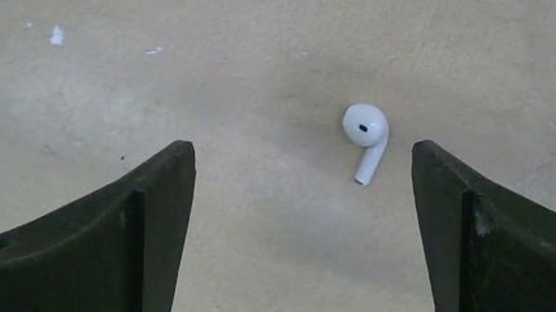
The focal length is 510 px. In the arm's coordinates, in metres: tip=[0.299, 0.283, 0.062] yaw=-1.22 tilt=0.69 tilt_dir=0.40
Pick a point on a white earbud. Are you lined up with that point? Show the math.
White earbud: at (364, 122)
Spot straight below the gripper: (309, 113)
Offset right in the image ≈ 0.020 m
Offset up in the image ≈ -0.002 m
Image right, in the arm's axes = (cos(yaw), sin(yaw)) = (cos(-1.22), sin(-1.22)) = (0.344, -0.939)
Image up, in the arm's axes = (-sin(yaw), cos(yaw)) = (0.939, 0.344)
Move = offset right · image right + offset up · image up = 0.020 · (0.344, -0.939) + (-0.002) · (0.939, 0.344) = (0.005, -0.019) m
New position = tip + move = (0.299, 0.283) + (0.005, -0.019) = (0.304, 0.264) m
Distance to move = √(0.005² + (-0.019)²) = 0.01965 m
Lined up (within 0.02 m)? 0.01965 < 0.02, so yes
